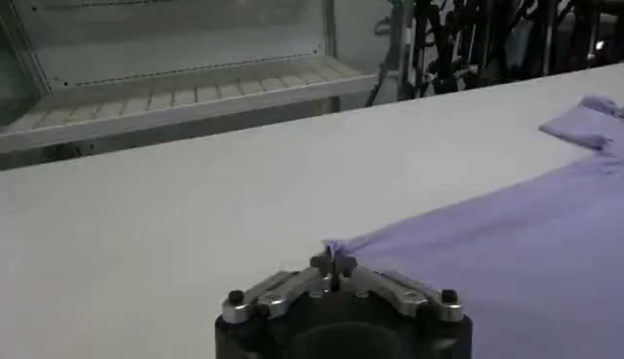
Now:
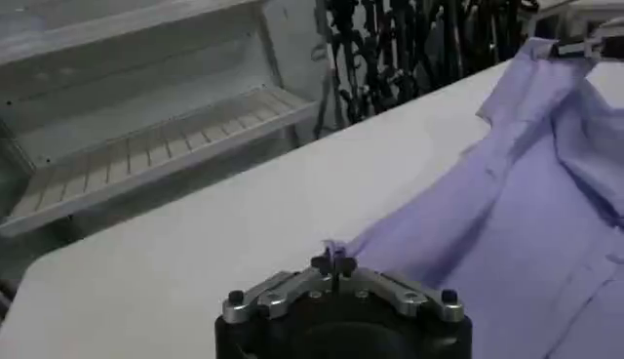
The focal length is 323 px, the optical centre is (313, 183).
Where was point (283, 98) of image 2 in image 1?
[335, 66]
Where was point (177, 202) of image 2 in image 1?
[190, 140]
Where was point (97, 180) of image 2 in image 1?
[110, 111]
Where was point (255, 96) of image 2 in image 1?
[304, 60]
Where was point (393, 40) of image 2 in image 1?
[473, 26]
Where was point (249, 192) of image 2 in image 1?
[286, 144]
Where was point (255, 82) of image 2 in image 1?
[307, 46]
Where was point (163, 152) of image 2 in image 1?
[189, 96]
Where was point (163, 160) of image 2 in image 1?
[187, 103]
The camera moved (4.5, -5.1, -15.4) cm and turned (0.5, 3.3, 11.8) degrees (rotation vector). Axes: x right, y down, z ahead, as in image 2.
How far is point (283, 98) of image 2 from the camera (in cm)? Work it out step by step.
In image 1: (335, 66)
Lens distortion: small
Corrected for the turn = (335, 66) rotated by (-0.5, -3.3, -11.8) degrees = (292, 69)
Shift in y = 69 - 98 = -29 px
Pixels from centre = 69 - 183 = -114 px
Depth = (focal length * move down - pixels from centre * move ahead) / shift = (323 * (-5.1) - (-114) * (-15.4)) / (-29) = (-1647.3 - 1755.6) / (-29) = -3402.9 / (-29) = 117.3 cm
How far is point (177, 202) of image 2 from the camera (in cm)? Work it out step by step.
In image 1: (190, 140)
Lens distortion: small
Corrected for the turn = (190, 140) rotated by (-0.5, -3.3, -11.8) degrees = (162, 170)
Shift in y = 170 - 202 = -32 px
Pixels from centre = 170 - 183 = -13 px
Depth = (focal length * move down - pixels from centre * move ahead) / shift = (323 * (-5.1) - (-13) * (-15.4)) / (-32) = (-1647.3 - 200.2) / (-32) = -1847.5 / (-32) = 57.7 cm
